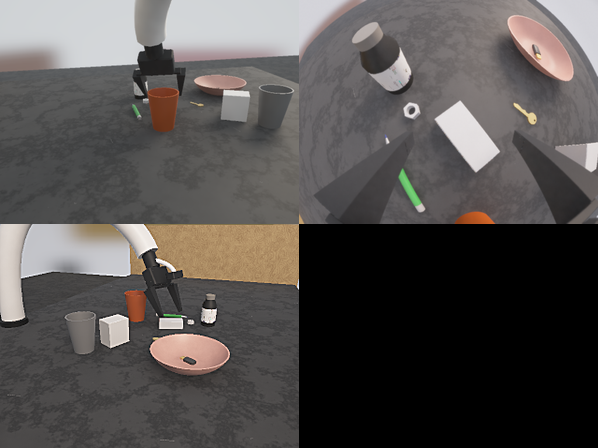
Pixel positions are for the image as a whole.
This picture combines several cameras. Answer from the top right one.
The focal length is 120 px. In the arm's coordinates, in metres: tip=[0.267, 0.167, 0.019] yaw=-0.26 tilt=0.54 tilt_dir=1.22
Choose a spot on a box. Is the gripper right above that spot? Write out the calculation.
Box: pixel (467, 136)
Spot straight below the gripper: (462, 138)
Offset right in the image ≈ 0.006 m
Offset up in the image ≈ 0.003 m
Image right, in the arm's axes = (cos(yaw), sin(yaw)) = (cos(-0.26), sin(-0.26)) = (0.966, -0.257)
Image up, in the arm's axes = (-sin(yaw), cos(yaw)) = (0.257, 0.966)
Move = offset right · image right + offset up · image up = 0.006 · (0.966, -0.257) + 0.003 · (0.257, 0.966) = (0.007, 0.001) m
Target = tip + move = (0.267, 0.167) + (0.007, 0.001) = (0.274, 0.168) m
Length of the move = √(0.007² + 0.001²) = 0.007 m
Lined up (within 0.02 m)? 0.007 < 0.02, so yes
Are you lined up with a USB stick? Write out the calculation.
USB stick: pixel (537, 51)
Spot straight below the gripper: (462, 138)
Offset right in the image ≈ 0.175 m
Offset up in the image ≈ 0.170 m
Image right, in the arm's axes = (cos(yaw), sin(yaw)) = (cos(-0.26), sin(-0.26)) = (0.966, -0.257)
Image up, in the arm's axes = (-sin(yaw), cos(yaw)) = (0.257, 0.966)
Move = offset right · image right + offset up · image up = 0.175 · (0.966, -0.257) + 0.170 · (0.257, 0.966) = (0.213, 0.119) m
Target = tip + move = (0.267, 0.167) + (0.213, 0.119) = (0.480, 0.286) m
Length of the move = √(0.213² + 0.119²) = 0.244 m
Lined up (within 0.02 m)? 0.244 ≥ 0.02, so no
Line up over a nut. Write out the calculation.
Nut: pixel (409, 108)
Spot straight below the gripper: (462, 138)
Offset right in the image ≈ -0.071 m
Offset up in the image ≈ 0.040 m
Image right, in the arm's axes = (cos(yaw), sin(yaw)) = (cos(-0.26), sin(-0.26)) = (0.966, -0.257)
Image up, in the arm's axes = (-sin(yaw), cos(yaw)) = (0.257, 0.966)
Move = offset right · image right + offset up · image up = -0.071 · (0.966, -0.257) + 0.040 · (0.257, 0.966) = (-0.058, 0.057) m
Target = tip + move = (0.267, 0.167) + (-0.058, 0.057) = (0.209, 0.224) m
Length of the move = √((-0.058)² + 0.057²) = 0.081 m
Lined up already (within 0.02 m)? 0.081 ≥ 0.02, so no
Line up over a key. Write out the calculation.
Key: pixel (529, 116)
Spot straight below the gripper: (462, 138)
Offset right in the image ≈ 0.112 m
Offset up in the image ≈ 0.029 m
Image right, in the arm's axes = (cos(yaw), sin(yaw)) = (cos(-0.26), sin(-0.26)) = (0.966, -0.257)
Image up, in the arm's axes = (-sin(yaw), cos(yaw)) = (0.257, 0.966)
Move = offset right · image right + offset up · image up = 0.112 · (0.966, -0.257) + 0.029 · (0.257, 0.966) = (0.116, -0.001) m
Target = tip + move = (0.267, 0.167) + (0.116, -0.001) = (0.383, 0.166) m
Length of the move = √(0.116² + (-0.001)²) = 0.116 m
Lined up already (within 0.02 m)? 0.116 ≥ 0.02, so no
